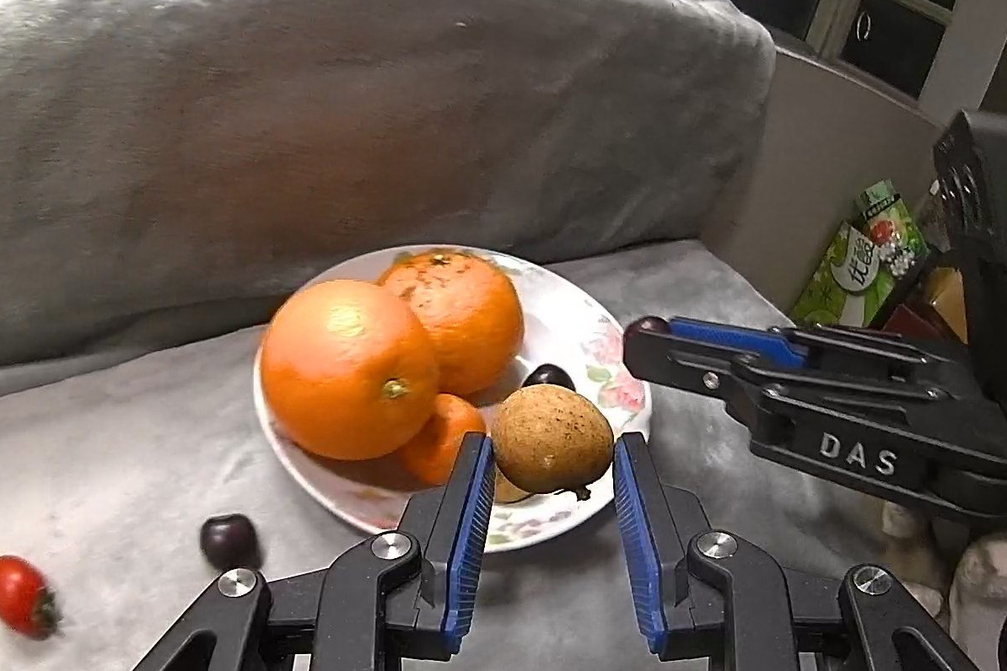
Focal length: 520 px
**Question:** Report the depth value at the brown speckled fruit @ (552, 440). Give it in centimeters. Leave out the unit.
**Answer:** 11.1

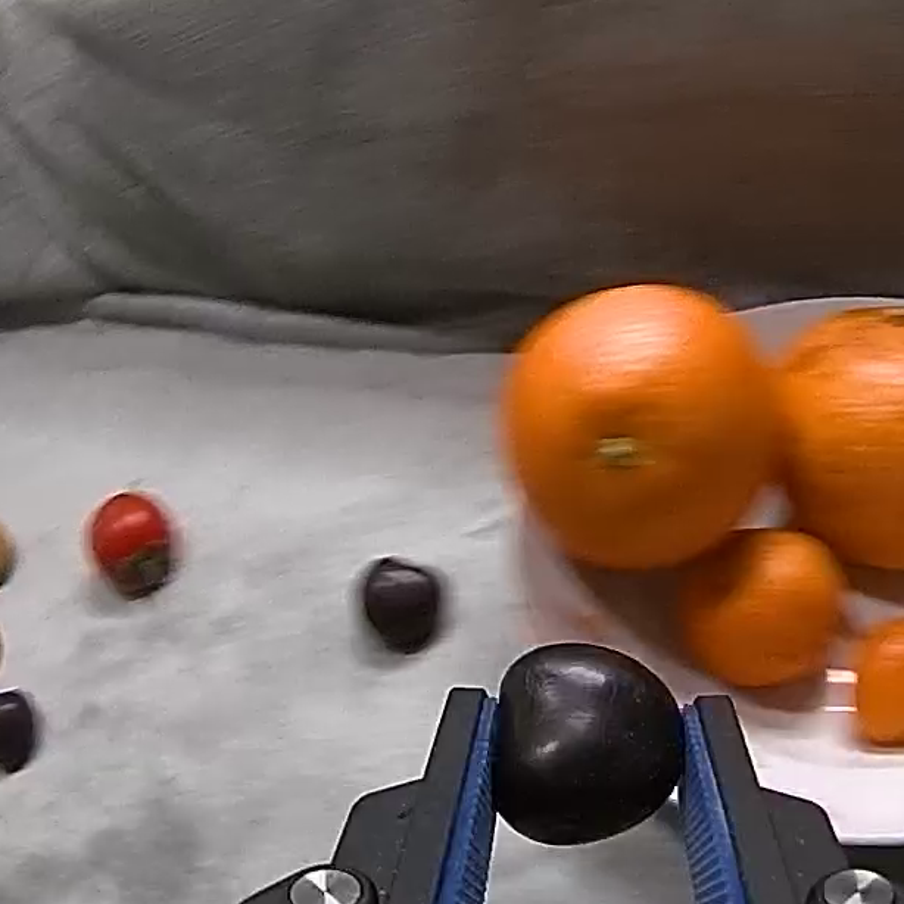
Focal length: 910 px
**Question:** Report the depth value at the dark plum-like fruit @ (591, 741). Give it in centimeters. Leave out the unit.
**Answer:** 11.3

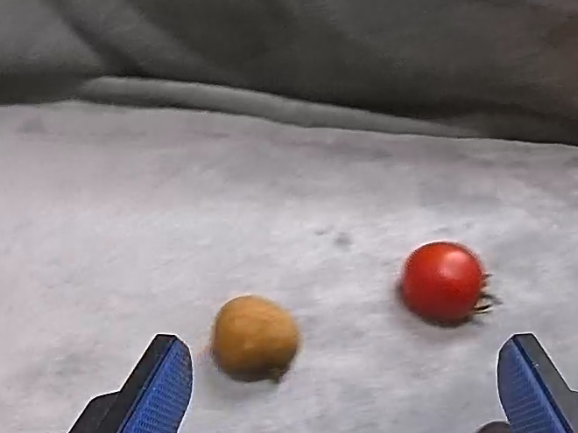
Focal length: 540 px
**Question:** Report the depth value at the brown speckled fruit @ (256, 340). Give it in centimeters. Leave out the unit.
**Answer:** 17.1

